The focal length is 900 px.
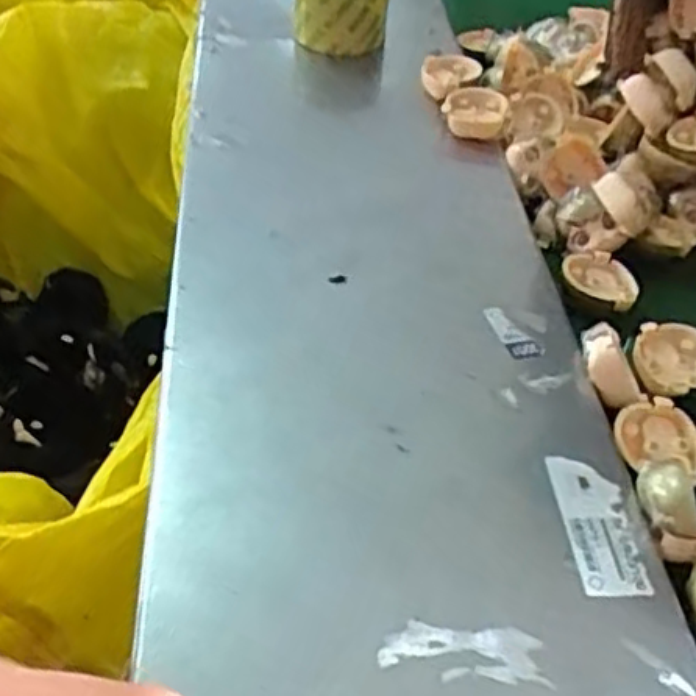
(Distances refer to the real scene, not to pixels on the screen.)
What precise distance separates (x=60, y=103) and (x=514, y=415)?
0.670 m

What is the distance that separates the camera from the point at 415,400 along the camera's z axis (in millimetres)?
493

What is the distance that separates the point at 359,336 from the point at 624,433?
0.156 m

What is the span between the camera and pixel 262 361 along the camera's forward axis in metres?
0.513

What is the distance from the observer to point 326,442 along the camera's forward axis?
46.8 centimetres

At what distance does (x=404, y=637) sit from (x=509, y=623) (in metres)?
0.046

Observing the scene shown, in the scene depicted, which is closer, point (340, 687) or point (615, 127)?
point (340, 687)

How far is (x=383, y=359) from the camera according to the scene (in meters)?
0.517

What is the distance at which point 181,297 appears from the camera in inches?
21.53

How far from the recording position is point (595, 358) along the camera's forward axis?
50.1 cm

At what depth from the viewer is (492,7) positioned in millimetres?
1023

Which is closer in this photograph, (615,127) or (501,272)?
(501,272)

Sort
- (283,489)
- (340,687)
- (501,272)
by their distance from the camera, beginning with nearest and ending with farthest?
1. (340,687)
2. (283,489)
3. (501,272)

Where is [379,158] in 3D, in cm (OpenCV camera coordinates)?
(2.4, -14.1, 66.9)

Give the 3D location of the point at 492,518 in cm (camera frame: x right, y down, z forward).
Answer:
(6.9, 8.2, 43.9)

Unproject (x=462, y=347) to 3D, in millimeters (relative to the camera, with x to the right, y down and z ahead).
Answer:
(66, -1, 524)

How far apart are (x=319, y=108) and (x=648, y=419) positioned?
413mm

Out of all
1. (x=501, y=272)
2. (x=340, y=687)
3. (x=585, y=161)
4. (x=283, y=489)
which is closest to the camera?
(x=340, y=687)

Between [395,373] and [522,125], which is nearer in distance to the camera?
[395,373]

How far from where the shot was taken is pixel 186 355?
1.679 ft

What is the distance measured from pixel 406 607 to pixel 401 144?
39.6cm

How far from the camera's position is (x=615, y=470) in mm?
467

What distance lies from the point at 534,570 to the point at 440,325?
0.166 metres
